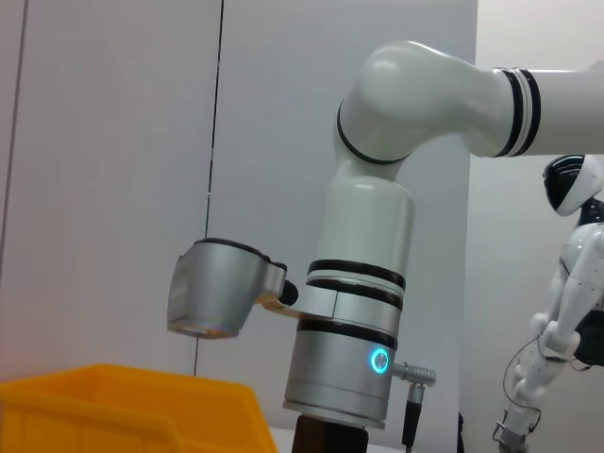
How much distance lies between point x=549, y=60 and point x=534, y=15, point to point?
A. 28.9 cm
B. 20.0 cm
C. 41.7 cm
B

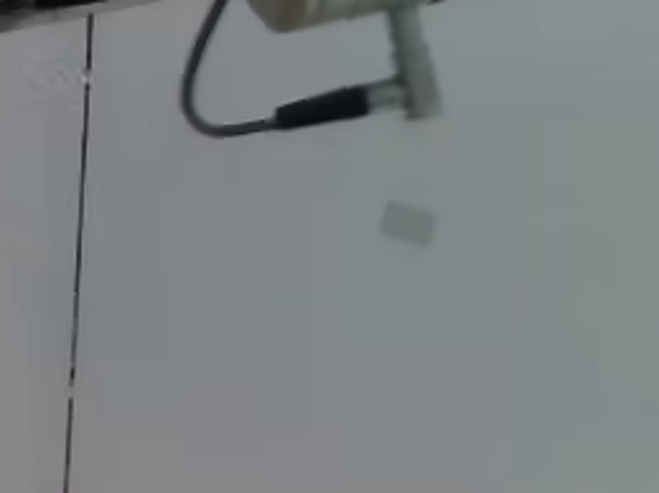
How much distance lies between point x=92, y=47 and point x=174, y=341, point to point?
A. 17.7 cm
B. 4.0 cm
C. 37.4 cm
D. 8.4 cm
A

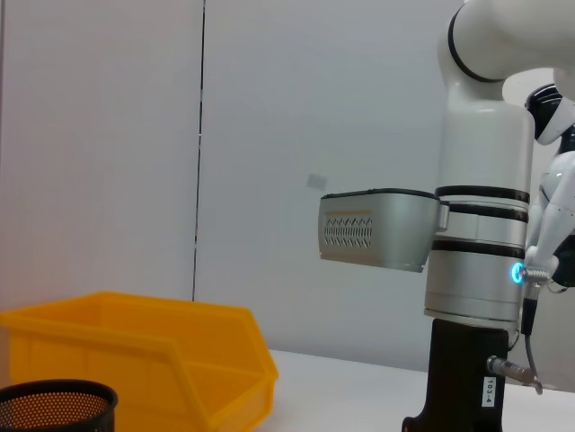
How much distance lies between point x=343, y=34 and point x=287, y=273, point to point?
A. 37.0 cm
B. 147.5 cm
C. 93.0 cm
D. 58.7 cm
A

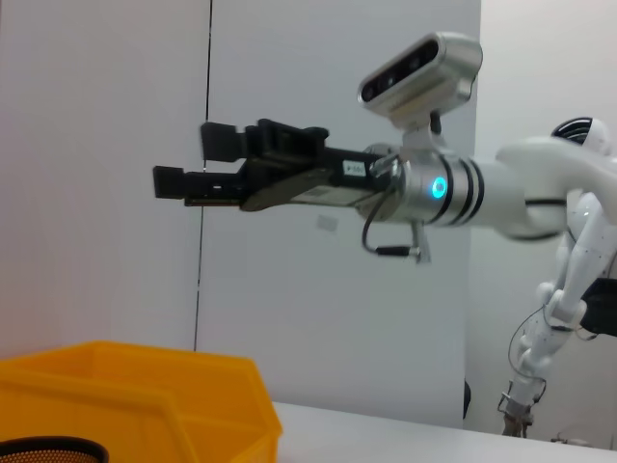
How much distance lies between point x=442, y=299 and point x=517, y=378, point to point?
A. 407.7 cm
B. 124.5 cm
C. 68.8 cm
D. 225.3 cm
B

